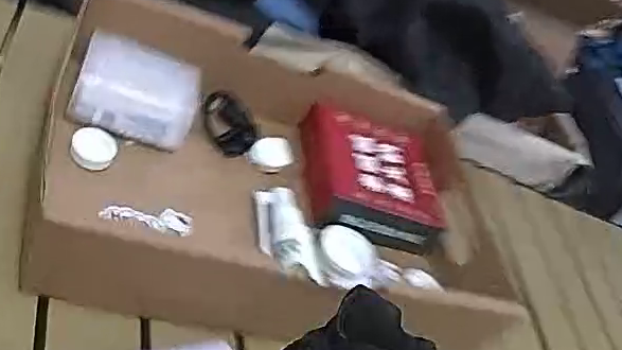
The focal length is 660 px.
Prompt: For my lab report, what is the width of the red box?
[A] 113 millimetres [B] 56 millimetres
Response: A

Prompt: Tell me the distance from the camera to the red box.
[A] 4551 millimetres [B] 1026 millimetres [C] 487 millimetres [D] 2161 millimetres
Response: C

